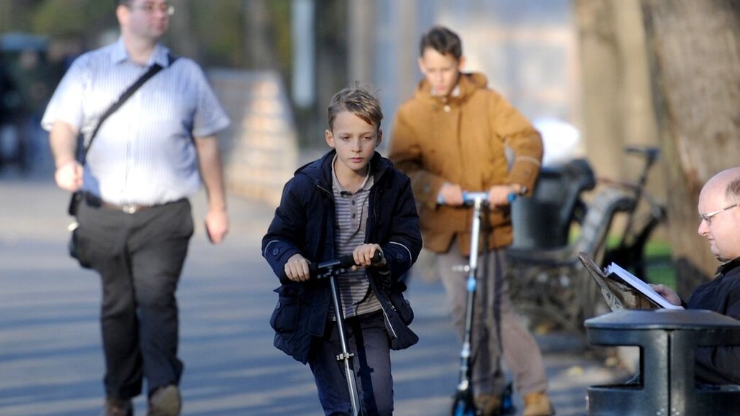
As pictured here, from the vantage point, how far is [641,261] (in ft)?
88.7

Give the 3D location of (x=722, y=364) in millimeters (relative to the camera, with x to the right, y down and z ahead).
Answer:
(1003, 446, 11752)

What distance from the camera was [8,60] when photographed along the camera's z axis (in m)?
73.6

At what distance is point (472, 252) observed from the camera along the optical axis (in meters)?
19.2

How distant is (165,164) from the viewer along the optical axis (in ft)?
64.1

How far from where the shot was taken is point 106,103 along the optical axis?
1954 cm

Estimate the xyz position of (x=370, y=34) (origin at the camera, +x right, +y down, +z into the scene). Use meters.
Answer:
(0.00, -1.97, 47.09)

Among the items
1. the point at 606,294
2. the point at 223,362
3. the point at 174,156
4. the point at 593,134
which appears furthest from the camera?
the point at 593,134

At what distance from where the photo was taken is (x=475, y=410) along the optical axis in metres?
19.5

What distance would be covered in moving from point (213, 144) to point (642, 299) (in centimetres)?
778

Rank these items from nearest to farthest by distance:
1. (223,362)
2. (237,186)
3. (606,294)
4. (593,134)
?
(606,294)
(223,362)
(593,134)
(237,186)

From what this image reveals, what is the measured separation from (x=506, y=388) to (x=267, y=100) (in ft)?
103

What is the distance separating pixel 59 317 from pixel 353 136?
1514 cm

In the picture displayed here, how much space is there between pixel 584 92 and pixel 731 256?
2943cm

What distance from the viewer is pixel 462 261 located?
65.0 feet

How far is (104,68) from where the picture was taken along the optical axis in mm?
19632

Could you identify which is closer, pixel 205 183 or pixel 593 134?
pixel 205 183

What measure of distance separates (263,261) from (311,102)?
1425 inches

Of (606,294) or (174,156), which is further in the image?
(174,156)

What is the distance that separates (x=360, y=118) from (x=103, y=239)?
5.60 metres

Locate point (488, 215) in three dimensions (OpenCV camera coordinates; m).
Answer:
(0.57, 0.03, 19.79)

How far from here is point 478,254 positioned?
64.7 ft

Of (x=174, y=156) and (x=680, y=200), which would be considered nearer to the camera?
(x=174, y=156)
